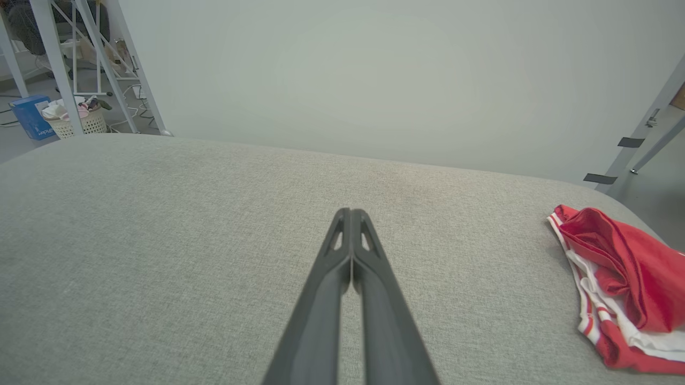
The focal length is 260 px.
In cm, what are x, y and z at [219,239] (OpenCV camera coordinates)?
(-13.1, 5.1, 28.2)

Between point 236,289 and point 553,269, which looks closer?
point 236,289

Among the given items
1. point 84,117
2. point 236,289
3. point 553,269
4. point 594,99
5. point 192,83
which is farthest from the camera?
point 84,117

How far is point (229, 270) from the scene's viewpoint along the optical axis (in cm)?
25.1

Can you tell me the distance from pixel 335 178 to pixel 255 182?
114 millimetres

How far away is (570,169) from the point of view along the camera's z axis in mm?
575

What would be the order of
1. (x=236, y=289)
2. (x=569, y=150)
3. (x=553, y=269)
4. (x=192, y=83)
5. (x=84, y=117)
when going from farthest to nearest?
(x=84, y=117), (x=192, y=83), (x=569, y=150), (x=553, y=269), (x=236, y=289)

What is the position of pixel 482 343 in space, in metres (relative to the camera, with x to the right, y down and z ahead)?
(0.111, 0.120, 0.205)

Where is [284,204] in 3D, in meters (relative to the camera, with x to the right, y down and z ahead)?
(-0.071, 0.016, 0.331)

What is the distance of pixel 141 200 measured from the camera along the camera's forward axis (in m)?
0.33

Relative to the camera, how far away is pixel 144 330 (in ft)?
0.68

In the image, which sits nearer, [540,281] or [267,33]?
[540,281]

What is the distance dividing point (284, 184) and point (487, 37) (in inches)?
17.83

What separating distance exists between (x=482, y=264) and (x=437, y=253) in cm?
4.5

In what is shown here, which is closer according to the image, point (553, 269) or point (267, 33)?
point (553, 269)

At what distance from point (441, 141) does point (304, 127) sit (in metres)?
0.34

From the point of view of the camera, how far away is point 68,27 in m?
1.89

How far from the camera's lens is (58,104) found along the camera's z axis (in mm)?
1227

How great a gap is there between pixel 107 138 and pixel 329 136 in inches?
18.46

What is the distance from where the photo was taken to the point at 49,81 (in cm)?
211.0

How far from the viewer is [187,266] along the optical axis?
0.26 metres

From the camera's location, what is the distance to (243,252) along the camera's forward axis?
0.27 m

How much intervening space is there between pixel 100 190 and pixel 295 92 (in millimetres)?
425
